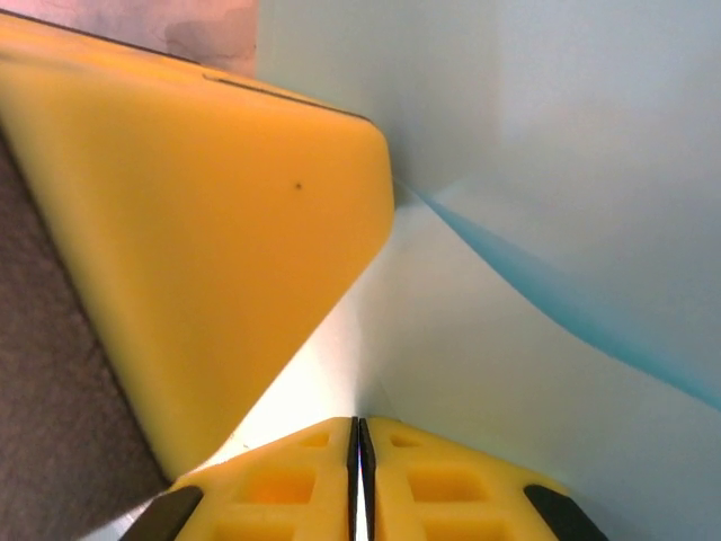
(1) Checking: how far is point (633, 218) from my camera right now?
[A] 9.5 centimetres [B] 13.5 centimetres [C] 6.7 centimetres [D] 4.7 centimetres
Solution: [D]
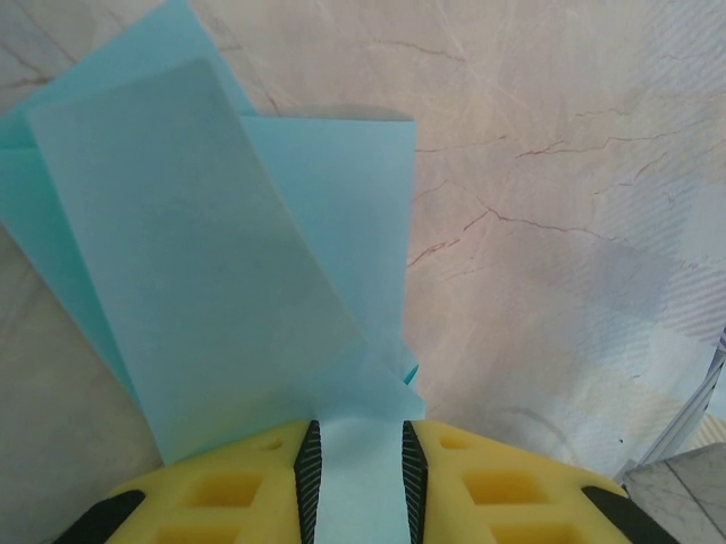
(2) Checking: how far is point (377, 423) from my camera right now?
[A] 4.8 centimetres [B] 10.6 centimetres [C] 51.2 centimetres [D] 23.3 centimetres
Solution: [B]
